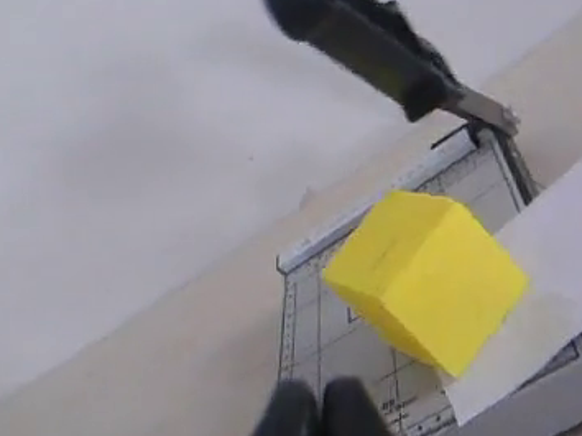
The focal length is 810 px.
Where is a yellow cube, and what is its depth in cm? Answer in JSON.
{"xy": [418, 270], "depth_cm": 36.6}
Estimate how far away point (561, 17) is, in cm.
63.2
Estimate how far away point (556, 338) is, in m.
0.356
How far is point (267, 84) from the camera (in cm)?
66.3
